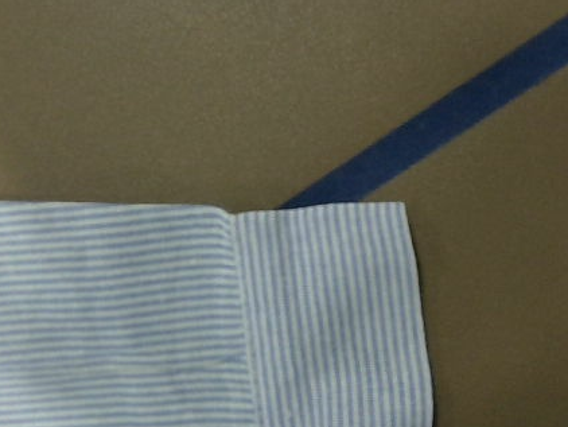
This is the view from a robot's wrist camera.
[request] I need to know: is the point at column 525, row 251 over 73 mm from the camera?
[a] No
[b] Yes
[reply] [b]
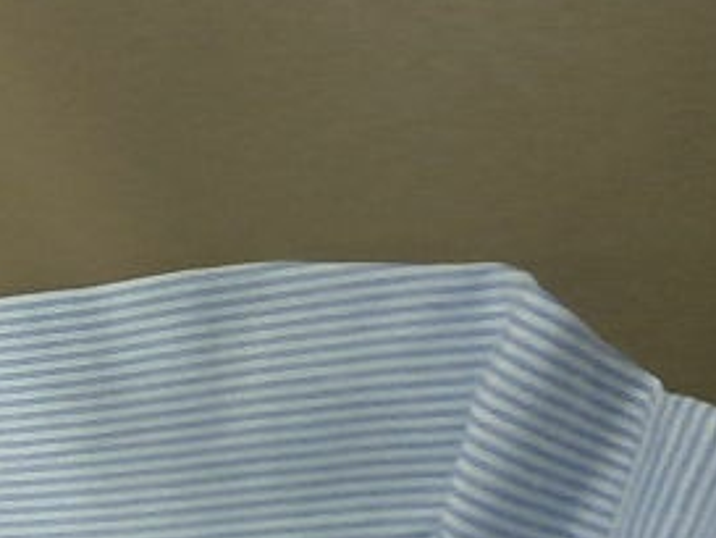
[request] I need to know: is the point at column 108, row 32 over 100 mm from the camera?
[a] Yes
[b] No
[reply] [a]
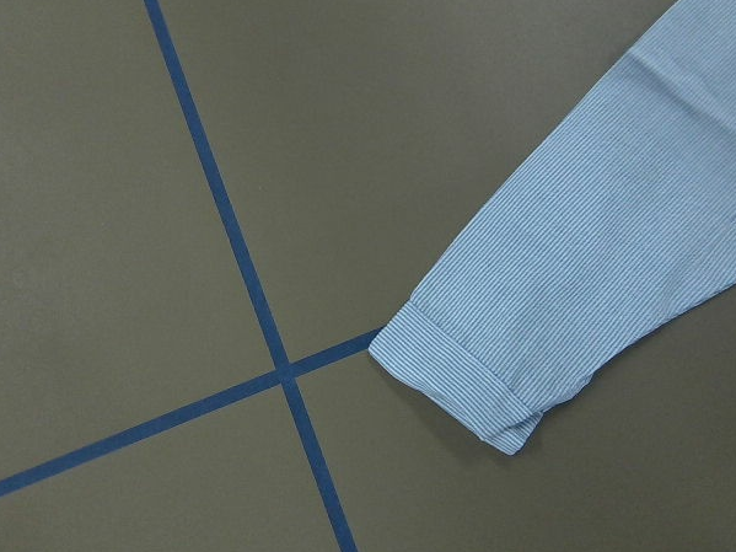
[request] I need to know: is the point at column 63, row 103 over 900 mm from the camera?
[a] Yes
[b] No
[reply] [b]
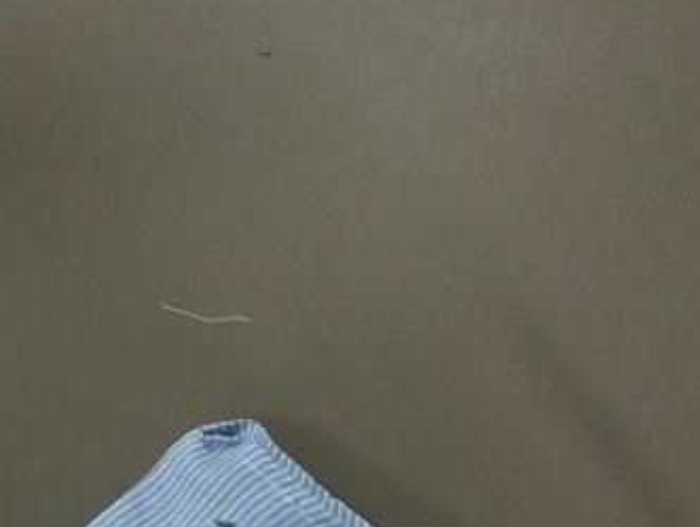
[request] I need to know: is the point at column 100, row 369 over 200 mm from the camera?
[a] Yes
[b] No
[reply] [a]
